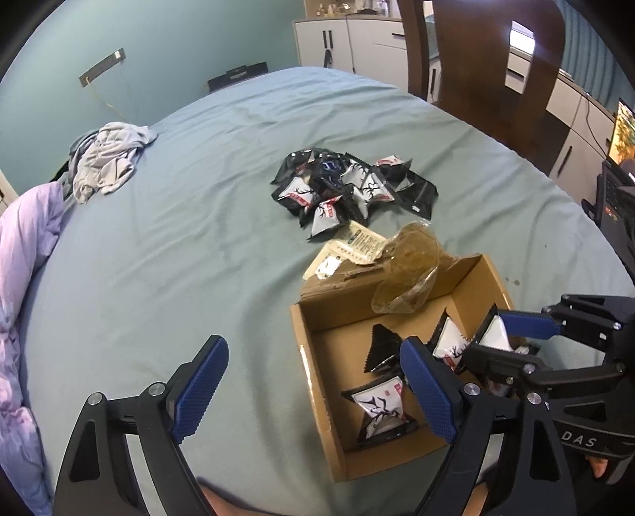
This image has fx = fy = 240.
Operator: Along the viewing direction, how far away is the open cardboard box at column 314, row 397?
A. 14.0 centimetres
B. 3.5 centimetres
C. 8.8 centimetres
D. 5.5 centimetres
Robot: A
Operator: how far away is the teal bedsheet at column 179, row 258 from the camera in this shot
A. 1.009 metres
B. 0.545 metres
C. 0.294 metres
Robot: C
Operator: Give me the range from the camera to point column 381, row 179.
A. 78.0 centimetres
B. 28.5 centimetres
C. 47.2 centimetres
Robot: B
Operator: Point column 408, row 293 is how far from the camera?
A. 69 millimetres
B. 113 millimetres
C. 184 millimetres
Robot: C
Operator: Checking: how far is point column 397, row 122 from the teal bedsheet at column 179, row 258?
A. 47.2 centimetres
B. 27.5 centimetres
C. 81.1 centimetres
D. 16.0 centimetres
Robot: A
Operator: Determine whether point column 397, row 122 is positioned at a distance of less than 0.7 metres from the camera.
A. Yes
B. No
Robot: A
